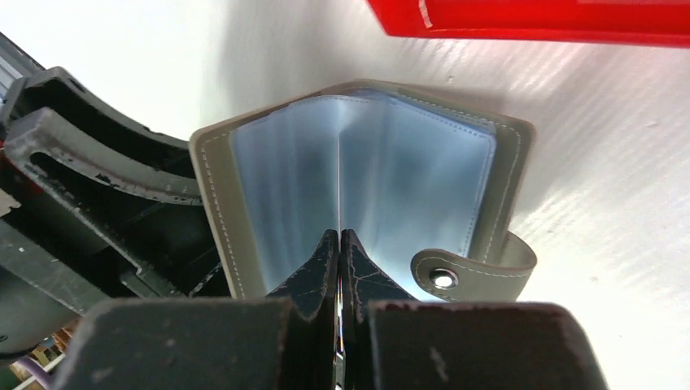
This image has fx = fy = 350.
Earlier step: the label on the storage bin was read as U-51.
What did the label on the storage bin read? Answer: The storage bin's label read U-51.
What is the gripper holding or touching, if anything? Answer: A clear plastic sleeve
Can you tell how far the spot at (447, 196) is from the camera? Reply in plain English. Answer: Maybe 146 millimetres.
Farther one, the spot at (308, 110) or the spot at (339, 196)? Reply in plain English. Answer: the spot at (339, 196)
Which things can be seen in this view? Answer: In view are a grey-brown card holder with clear sleeves and a snap strap, a red object, a black mechanical device, a white surface and dark gripper fingers.
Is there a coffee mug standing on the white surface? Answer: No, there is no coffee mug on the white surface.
